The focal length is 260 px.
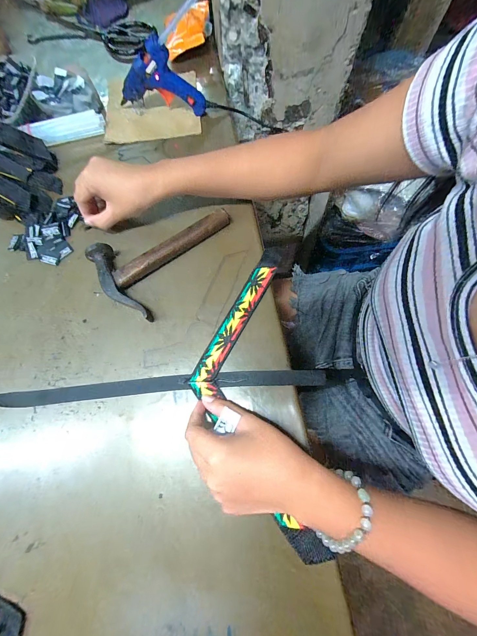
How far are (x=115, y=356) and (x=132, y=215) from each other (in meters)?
0.18

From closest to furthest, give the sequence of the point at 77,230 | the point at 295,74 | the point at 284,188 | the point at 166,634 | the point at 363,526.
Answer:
the point at 363,526 < the point at 166,634 < the point at 284,188 < the point at 77,230 < the point at 295,74

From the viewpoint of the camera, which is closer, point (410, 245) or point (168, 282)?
point (410, 245)

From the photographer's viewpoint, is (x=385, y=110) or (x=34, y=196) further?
(x=34, y=196)

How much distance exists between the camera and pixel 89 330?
321 millimetres

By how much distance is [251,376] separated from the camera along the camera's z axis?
0.29 meters

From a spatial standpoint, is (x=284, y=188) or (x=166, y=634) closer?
(x=166, y=634)

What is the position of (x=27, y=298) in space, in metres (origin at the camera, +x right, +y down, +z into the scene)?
(-0.279, -0.027, 0.341)

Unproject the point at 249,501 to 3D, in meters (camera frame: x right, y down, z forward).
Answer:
(0.008, 0.153, 0.219)

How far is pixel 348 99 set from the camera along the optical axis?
0.46 m

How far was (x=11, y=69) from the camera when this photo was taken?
1.462ft

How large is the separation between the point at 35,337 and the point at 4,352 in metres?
0.04

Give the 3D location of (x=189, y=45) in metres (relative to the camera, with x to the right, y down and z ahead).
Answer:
(-0.093, -0.517, 0.473)

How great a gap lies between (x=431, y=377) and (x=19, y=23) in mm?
1058

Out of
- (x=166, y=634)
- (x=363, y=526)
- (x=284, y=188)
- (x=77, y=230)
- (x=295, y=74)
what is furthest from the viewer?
(x=295, y=74)

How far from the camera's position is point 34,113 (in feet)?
1.36

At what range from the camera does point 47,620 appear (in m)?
0.24

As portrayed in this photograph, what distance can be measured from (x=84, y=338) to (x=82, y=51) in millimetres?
639

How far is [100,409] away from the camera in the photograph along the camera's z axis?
29.3 centimetres

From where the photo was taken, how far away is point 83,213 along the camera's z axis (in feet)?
1.13

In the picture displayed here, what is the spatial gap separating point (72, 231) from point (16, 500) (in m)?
0.33

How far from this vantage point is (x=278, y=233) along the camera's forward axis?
81.3cm

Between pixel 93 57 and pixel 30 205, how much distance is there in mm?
410
